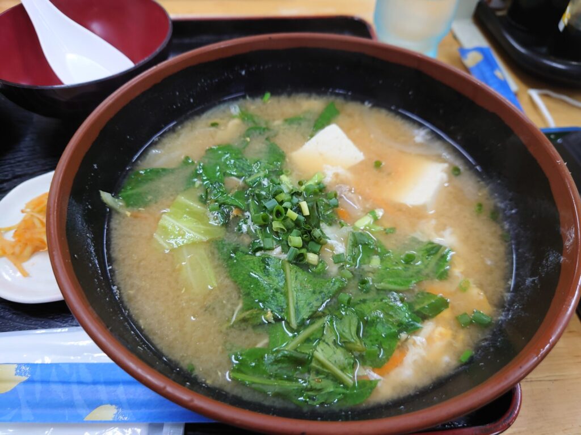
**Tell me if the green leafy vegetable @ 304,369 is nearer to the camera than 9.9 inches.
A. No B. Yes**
B

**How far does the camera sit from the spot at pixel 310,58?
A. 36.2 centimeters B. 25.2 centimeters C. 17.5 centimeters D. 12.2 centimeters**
B

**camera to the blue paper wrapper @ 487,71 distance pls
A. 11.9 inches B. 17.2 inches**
A

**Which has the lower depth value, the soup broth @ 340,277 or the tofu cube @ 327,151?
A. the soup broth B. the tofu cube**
A

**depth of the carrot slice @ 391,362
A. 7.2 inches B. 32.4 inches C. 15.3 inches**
A

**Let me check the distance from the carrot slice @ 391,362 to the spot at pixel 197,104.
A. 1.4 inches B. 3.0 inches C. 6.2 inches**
C

